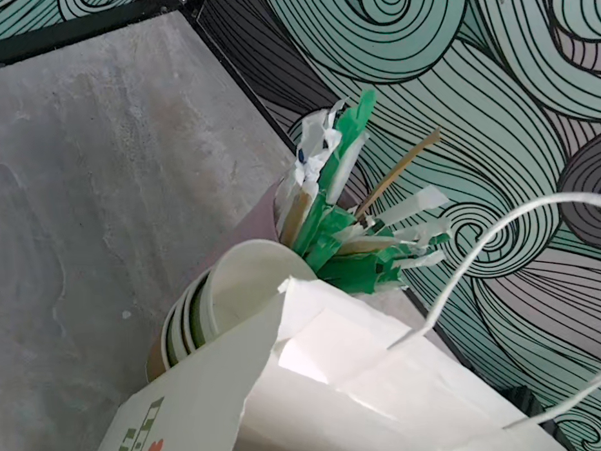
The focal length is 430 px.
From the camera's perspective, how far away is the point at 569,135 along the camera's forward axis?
20.40 inches

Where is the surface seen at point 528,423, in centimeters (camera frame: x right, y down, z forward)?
(11.8, 9.8, 23.2)

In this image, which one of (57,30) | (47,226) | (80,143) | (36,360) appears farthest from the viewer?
(57,30)

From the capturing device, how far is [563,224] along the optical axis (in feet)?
1.84

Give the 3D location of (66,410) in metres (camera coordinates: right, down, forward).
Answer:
(-0.189, 0.139, 0.317)

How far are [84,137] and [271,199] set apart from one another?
0.765ft

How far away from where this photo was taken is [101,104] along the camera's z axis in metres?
0.46

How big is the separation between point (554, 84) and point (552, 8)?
68 mm

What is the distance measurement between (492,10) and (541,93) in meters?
0.10

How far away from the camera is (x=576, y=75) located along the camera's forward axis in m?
0.49

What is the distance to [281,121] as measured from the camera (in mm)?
684

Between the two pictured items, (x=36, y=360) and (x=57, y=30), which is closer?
(x=36, y=360)

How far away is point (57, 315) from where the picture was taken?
1.128ft

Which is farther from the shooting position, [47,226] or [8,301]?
[47,226]

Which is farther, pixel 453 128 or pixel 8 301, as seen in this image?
pixel 453 128

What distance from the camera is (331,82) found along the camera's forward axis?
61.9 cm

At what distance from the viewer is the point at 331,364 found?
21.8cm

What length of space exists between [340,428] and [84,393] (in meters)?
0.22

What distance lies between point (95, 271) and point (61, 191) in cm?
8.1

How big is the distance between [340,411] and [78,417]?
22.0cm

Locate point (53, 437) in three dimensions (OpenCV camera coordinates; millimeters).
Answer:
(-193, 154, 304)

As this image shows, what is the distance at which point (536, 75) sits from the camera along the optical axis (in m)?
0.51

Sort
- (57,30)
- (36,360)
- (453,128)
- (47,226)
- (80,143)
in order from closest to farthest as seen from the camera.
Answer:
(36,360)
(47,226)
(80,143)
(57,30)
(453,128)
